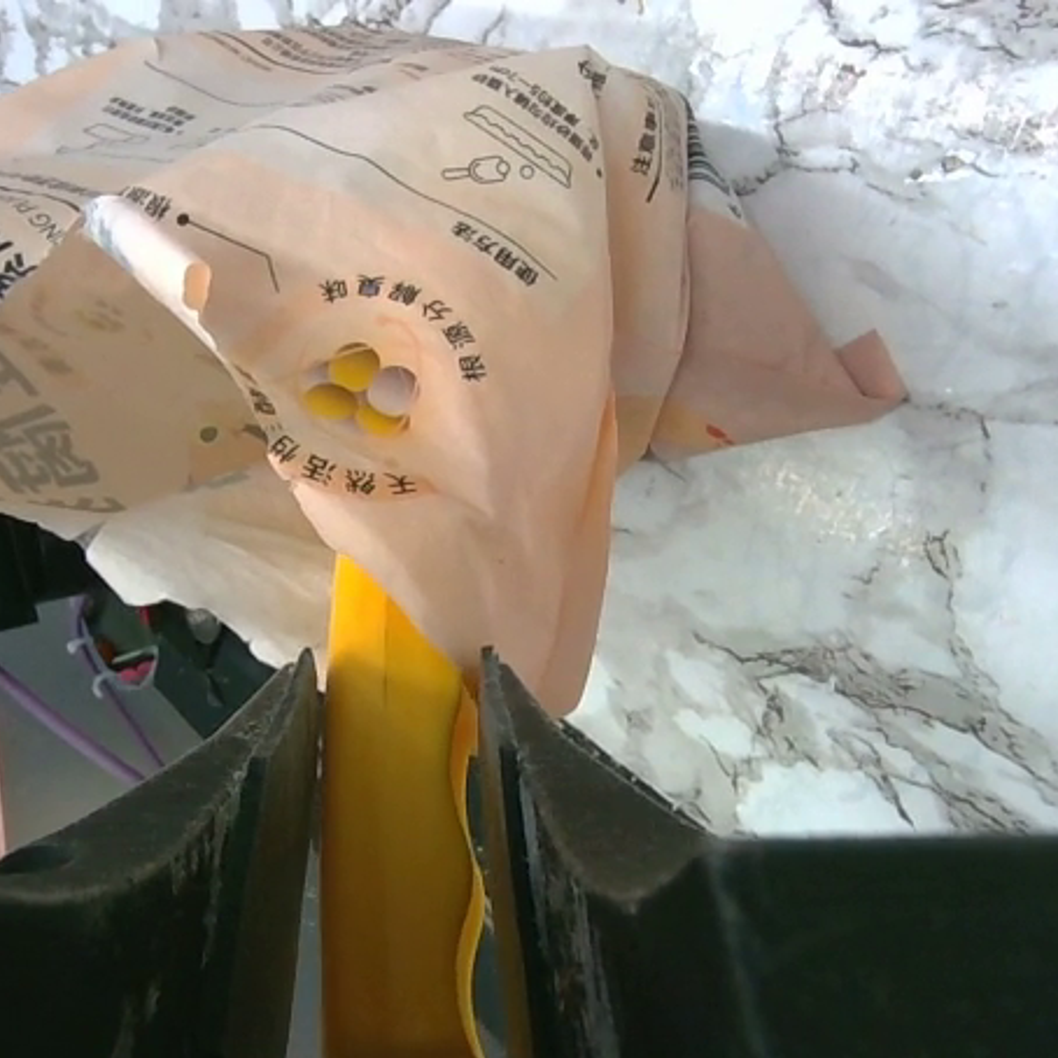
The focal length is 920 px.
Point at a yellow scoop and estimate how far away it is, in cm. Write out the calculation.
Location: (399, 875)
Edge pixels: (325, 828), (465, 825)
Apparent size = √((465 − 325)² + (828 − 825)²) = 140 px
Physical size ≈ 2.1 cm
Distance from the camera = focal length × physical size / apparent size = 920 × 2.1 / 140 = 13.8 cm
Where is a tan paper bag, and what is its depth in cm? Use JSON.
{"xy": [462, 238], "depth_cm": 16.4}
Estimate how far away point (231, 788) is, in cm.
9.6
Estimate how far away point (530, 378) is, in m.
0.166
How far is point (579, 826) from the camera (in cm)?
8.3
